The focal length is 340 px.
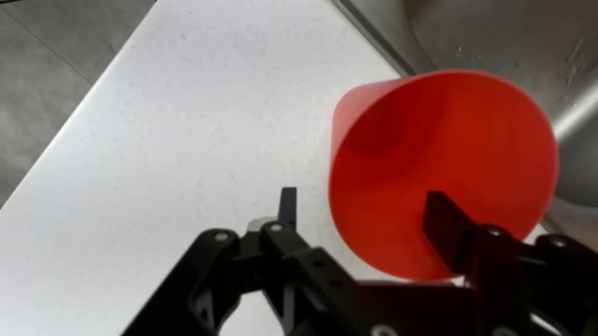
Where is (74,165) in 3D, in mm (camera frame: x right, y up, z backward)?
(-196, 4, -298)

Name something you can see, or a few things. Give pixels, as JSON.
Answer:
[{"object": "cup", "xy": [448, 140]}]

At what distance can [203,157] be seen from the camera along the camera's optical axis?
294 millimetres

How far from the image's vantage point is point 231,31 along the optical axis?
26.1 centimetres

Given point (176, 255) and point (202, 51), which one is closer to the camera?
point (202, 51)

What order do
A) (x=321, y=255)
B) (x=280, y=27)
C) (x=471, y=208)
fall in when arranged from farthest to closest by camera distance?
(x=280, y=27)
(x=471, y=208)
(x=321, y=255)

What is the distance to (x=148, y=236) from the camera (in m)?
0.320

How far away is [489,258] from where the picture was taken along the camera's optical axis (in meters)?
0.098

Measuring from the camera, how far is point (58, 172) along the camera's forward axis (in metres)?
0.300

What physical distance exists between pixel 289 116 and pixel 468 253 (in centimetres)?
19.0

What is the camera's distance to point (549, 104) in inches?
18.60

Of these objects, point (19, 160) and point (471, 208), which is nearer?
point (471, 208)

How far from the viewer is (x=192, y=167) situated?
0.974 ft

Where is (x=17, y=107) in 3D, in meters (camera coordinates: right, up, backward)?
(-0.998, 0.219, -1.208)

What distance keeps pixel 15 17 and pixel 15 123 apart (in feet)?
1.183

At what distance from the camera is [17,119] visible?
4.002 ft

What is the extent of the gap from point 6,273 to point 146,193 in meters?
0.174

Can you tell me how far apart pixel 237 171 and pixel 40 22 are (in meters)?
1.245
